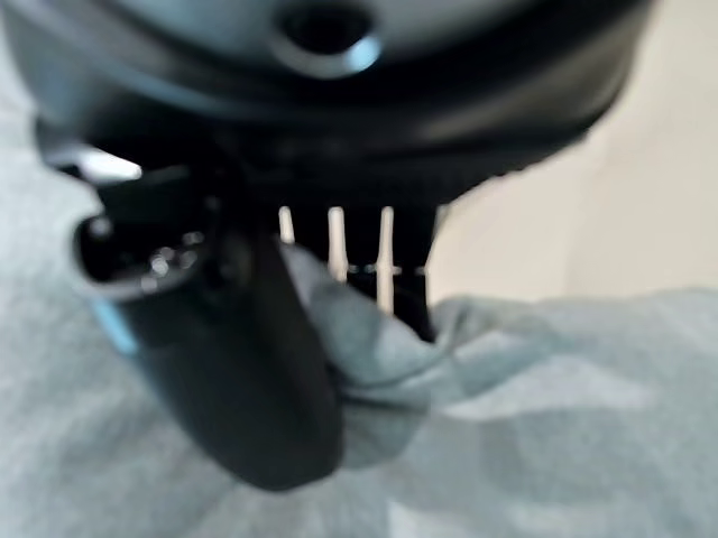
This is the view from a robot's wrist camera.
Query: From the camera's point of view, which is nearer: point (26, 215) or point (237, 389)?
A) point (237, 389) B) point (26, 215)
Result: A
Query: Which one is farther, camera-wise: point (545, 390) or point (670, 299)?
A) point (670, 299) B) point (545, 390)
Result: A
Query: Work out how far point (447, 502) is from the camera's viewpoint.
A) 42.2 centimeters B) 19.9 centimeters C) 89.3 centimeters D) 9.4 centimeters
Result: D
Query: Please estimate how far point (54, 382) lies from point (26, 215).
A) 8.8 centimeters B) 5.1 centimeters
Result: B
Query: Let me know the depth of point (682, 470).
A) 4.4 centimeters B) 2.0 centimeters C) 9.6 centimeters
Result: C
